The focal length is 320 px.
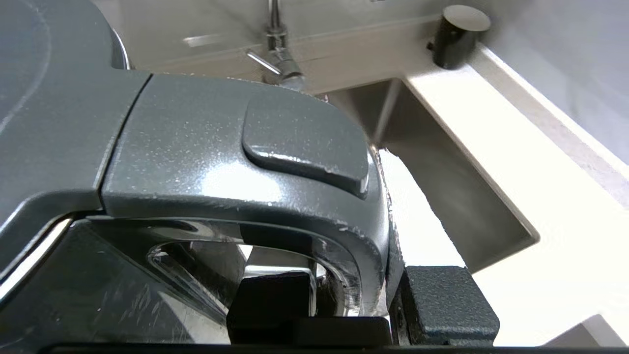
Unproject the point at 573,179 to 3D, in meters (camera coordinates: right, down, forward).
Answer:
(0.428, -0.002, 0.525)

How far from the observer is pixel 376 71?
0.66m

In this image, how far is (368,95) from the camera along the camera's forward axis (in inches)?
25.29

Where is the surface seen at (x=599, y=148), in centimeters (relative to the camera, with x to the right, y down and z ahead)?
(43.4, -5.0, 48.5)

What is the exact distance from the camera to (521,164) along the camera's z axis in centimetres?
54.9

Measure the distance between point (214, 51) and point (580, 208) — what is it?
630mm

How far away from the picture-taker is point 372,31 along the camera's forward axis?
0.60 m

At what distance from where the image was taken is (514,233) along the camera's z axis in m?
0.48

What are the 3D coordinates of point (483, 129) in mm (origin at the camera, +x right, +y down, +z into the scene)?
(307, -95, 583)

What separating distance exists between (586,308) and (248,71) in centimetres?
60.5

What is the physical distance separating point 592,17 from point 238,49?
0.52 m

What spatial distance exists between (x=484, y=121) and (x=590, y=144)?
0.527ft

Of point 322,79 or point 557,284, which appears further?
point 322,79

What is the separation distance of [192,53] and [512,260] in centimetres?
55.9

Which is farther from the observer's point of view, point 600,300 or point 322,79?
point 322,79

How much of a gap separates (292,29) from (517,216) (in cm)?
46.5

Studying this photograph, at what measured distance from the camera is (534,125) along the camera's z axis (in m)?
0.56

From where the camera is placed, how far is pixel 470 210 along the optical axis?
528 millimetres

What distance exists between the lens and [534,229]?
478 mm

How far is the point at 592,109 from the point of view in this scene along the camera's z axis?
0.48 m
